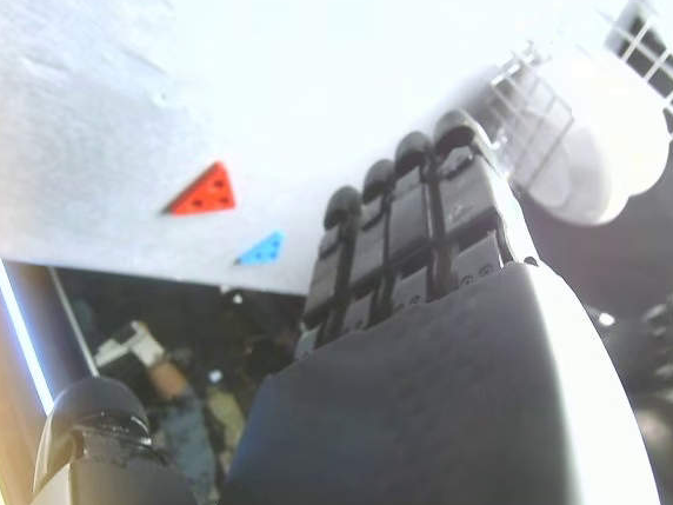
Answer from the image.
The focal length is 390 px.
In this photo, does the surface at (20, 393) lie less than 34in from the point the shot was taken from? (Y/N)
Y
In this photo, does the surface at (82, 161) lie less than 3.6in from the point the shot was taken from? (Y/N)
N
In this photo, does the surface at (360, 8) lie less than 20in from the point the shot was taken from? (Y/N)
Y
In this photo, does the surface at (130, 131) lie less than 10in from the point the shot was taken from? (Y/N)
Y
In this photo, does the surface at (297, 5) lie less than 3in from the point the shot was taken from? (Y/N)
N
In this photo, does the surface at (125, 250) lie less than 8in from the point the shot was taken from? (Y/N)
N
